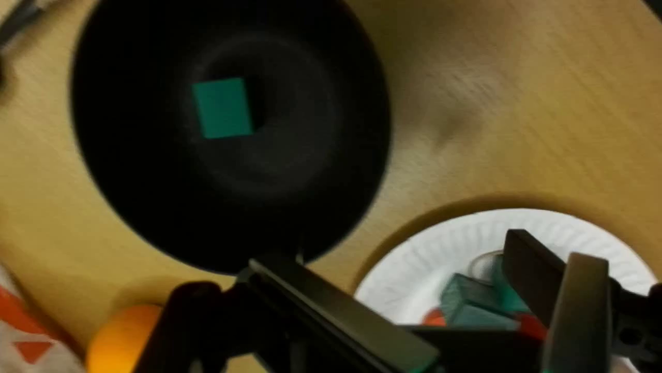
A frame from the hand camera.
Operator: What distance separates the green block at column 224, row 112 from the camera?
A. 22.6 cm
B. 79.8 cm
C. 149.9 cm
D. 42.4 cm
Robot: A.
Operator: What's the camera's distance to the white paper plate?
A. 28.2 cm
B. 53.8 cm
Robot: A.
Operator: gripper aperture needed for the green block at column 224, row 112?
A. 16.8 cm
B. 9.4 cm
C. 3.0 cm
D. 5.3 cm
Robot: C.
